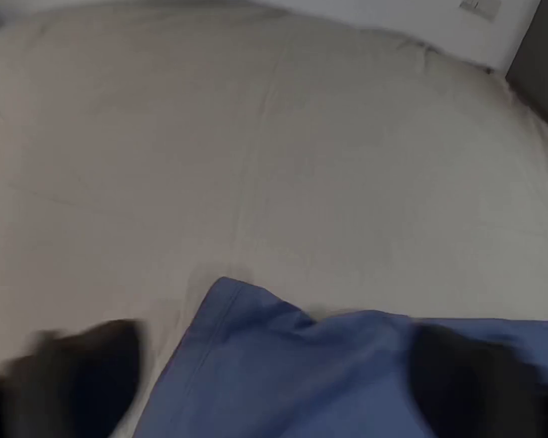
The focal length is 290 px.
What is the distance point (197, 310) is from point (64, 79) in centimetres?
43.9

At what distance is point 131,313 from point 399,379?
0.199 meters

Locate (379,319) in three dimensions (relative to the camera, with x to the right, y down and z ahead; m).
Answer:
(0.081, 0.080, 0.206)

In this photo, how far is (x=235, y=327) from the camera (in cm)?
18.9

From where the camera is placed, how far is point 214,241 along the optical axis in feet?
0.754

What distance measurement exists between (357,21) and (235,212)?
35.44 inches

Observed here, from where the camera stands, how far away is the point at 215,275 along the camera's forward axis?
21.2 cm

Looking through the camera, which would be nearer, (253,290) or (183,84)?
(253,290)

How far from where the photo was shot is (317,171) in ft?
0.980

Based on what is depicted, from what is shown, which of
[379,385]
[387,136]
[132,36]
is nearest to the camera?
[379,385]

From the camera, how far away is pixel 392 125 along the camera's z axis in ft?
1.268

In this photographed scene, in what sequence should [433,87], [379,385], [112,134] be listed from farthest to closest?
1. [433,87]
2. [112,134]
3. [379,385]

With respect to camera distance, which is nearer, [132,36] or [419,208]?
[419,208]

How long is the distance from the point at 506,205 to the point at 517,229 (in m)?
0.042

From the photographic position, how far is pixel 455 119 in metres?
0.457

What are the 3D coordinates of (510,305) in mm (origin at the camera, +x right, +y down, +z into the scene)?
(249, 99, 229)

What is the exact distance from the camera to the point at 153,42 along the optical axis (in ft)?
1.500

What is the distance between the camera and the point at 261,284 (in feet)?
0.702

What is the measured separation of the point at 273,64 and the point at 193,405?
48.8 centimetres

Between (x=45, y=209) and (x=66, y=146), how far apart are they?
0.092 m

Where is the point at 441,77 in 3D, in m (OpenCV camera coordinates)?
(0.443, -0.365, 0.604)

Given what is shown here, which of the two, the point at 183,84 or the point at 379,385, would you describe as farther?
the point at 183,84

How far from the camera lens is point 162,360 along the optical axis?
0.168 metres
